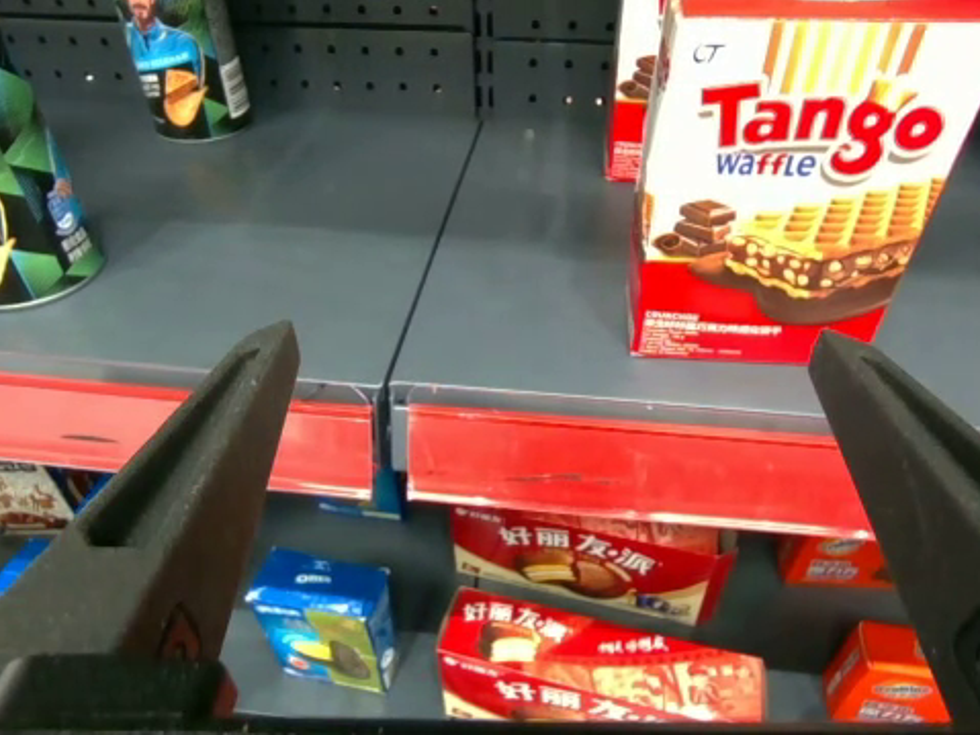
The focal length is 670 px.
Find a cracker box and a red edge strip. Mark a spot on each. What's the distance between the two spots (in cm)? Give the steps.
Cracker box: at (817, 93), depth ≈ 21.3 cm
Red edge strip: at (753, 480), depth ≈ 26.8 cm
Gap in the image plane ≈ 13.3 cm
Depth gap = 26.8 − 21.3 = 5.5 cm
Distance = √(gap in the image plane² + depth gap²) = √(13.3² + 5.5²) = 14.4 cm
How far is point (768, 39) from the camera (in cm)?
20.2
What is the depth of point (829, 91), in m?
0.212
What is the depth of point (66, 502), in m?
0.661
